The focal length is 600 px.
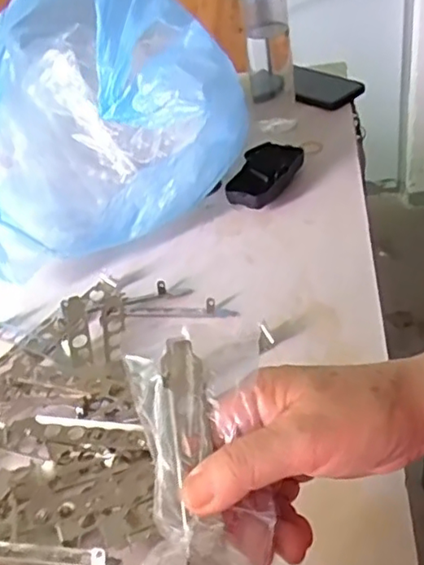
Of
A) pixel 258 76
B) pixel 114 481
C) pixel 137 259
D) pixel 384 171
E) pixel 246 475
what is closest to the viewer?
pixel 246 475

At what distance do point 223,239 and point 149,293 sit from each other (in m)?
0.101

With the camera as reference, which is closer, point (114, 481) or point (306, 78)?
point (114, 481)

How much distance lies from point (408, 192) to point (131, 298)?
138.3 cm

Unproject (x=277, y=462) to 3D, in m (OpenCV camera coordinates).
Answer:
(0.030, 0.083, 0.268)

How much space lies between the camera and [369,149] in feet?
5.792

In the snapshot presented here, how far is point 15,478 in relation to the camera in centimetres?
42.8

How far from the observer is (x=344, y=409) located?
27.0 cm

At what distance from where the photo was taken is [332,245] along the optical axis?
56.9 centimetres

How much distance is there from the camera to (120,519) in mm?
378

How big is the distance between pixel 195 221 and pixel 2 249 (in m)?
0.198

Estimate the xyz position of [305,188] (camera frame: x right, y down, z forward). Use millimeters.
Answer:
(104, -103, 656)

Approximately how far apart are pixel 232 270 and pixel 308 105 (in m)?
0.329

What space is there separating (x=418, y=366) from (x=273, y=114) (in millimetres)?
575

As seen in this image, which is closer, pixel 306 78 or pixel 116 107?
pixel 116 107

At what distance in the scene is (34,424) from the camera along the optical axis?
0.450 m

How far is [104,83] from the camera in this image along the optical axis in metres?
0.588

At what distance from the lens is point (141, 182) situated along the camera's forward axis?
598 millimetres

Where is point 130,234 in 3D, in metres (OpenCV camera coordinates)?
(-0.080, -0.047, 0.612)

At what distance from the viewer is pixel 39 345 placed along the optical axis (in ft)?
1.721

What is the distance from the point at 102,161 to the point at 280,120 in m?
0.251

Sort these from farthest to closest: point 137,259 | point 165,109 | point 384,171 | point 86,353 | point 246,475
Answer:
point 384,171 → point 137,259 → point 165,109 → point 86,353 → point 246,475

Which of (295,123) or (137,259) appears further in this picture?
(295,123)
